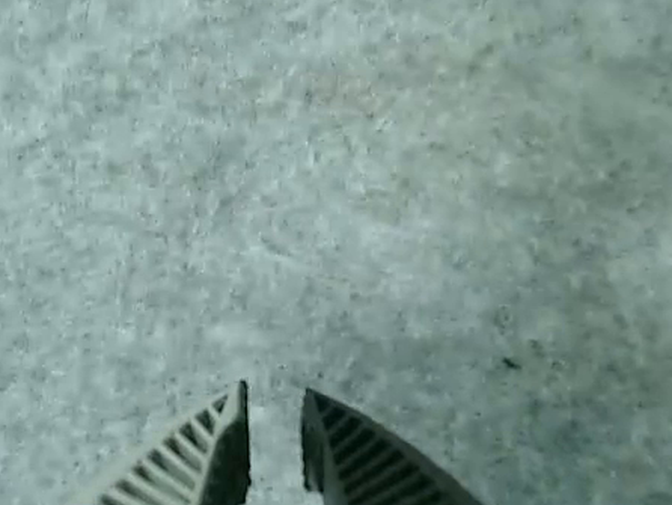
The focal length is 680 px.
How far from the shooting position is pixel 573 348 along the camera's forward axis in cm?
16.0

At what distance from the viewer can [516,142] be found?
175mm

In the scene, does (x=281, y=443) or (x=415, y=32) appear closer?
(x=281, y=443)

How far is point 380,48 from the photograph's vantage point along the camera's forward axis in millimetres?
184

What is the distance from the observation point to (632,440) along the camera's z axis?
15.4 centimetres

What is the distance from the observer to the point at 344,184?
0.174 metres

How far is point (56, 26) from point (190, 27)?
0.123 ft

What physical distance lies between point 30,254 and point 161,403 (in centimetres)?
5.2

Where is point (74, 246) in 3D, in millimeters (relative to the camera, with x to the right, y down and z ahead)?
(-66, -1, 172)

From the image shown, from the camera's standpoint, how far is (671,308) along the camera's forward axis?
0.162m

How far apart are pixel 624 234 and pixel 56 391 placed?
14.3cm

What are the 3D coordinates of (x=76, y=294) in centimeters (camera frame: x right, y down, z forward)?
(-6.5, 1.1, 16.9)

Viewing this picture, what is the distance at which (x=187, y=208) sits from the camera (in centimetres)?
17.4

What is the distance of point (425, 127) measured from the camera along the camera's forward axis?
0.177 meters

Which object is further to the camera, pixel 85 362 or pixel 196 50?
pixel 196 50

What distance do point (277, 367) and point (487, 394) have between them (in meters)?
0.050

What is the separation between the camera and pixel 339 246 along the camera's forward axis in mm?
169

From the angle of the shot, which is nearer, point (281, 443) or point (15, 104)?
point (281, 443)

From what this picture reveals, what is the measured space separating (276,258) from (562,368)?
73 mm

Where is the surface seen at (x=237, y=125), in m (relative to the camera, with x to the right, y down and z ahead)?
(-0.026, -0.033, 0.179)
